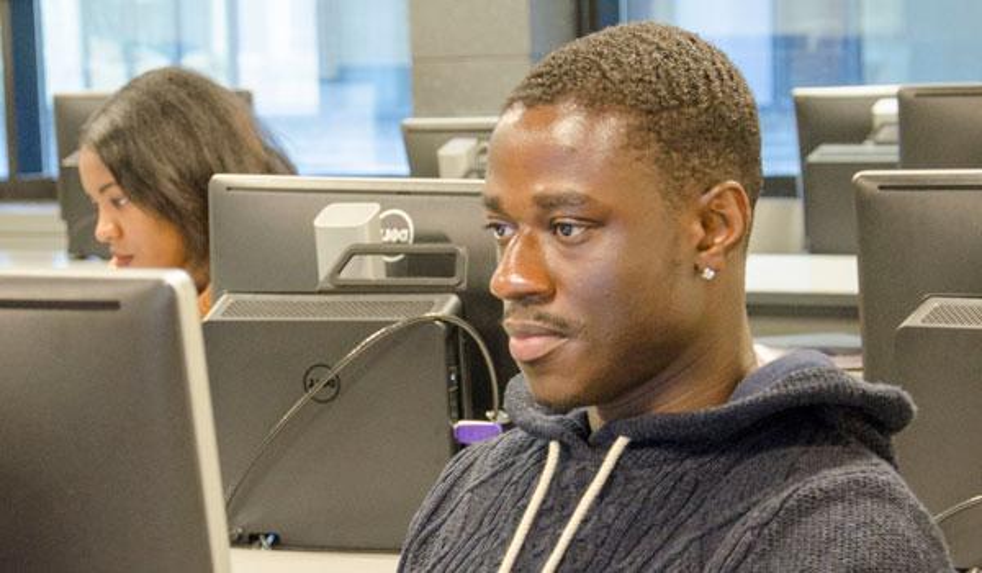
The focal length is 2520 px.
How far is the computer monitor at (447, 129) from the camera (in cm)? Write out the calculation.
Edge pixels: (400, 124), (496, 122)
Physical span ≈ 19.3 cm
Apparent span = √((496 - 400)² + (124 - 122)²) = 96 px
Depth = focal length × physical span / apparent span = 2520 × 19.3 / 96 = 506.6 cm
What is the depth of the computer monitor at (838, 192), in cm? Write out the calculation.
Edge pixels: (850, 143), (850, 254)
Physical span ≈ 22.2 cm
Apparent span = 254 - 143 = 111 px
Depth = focal length × physical span / apparent span = 2520 × 22.2 / 111 = 504.0 cm
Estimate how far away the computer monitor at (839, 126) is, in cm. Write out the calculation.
Edge pixels: (792, 95), (896, 95)
Physical span ≈ 20.9 cm
Apparent span = 896 - 792 = 104 px
Depth = focal length × physical span / apparent span = 2520 × 20.9 / 104 = 506.4 cm
